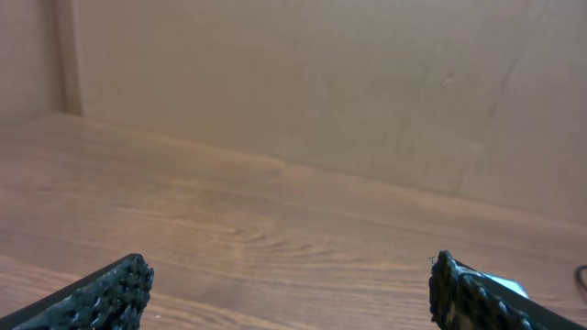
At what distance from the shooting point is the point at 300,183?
0.549 metres

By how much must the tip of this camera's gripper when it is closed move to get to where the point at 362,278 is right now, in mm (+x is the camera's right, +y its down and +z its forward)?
(84, 104, 268)

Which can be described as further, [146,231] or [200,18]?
[200,18]

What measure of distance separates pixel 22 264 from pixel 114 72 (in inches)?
17.17

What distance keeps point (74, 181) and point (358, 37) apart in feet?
1.686

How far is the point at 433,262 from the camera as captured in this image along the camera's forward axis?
1.351 ft

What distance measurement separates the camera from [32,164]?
1.493 ft

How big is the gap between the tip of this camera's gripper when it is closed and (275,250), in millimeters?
296

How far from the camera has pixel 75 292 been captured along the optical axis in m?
0.066

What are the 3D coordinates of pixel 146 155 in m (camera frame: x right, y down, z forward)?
(-0.272, -0.019, 0.546)

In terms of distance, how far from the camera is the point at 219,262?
0.345 metres

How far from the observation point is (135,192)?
0.440m

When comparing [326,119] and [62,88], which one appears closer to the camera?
[326,119]

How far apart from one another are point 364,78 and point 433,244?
31.2 centimetres

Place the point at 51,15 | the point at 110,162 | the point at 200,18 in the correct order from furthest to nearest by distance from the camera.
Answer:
the point at 51,15, the point at 200,18, the point at 110,162

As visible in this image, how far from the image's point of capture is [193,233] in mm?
382

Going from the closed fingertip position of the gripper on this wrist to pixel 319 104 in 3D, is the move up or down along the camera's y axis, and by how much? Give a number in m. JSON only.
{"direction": "up", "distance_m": 0.154}

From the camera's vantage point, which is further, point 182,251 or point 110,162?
point 110,162

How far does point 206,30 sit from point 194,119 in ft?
0.583

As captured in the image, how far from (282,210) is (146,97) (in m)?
0.393

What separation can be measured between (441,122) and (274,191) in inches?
13.70

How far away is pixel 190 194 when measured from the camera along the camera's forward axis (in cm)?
45.8

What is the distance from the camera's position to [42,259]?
12.03 inches

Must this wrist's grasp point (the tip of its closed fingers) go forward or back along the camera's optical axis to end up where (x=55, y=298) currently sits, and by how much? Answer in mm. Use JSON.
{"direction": "back", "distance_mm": 31}

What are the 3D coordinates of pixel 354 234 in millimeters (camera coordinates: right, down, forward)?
(89, 101, 441)

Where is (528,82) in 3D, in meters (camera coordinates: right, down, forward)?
(0.420, -0.150, 0.528)

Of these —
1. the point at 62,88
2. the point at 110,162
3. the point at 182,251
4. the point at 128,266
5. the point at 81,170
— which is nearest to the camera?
the point at 128,266
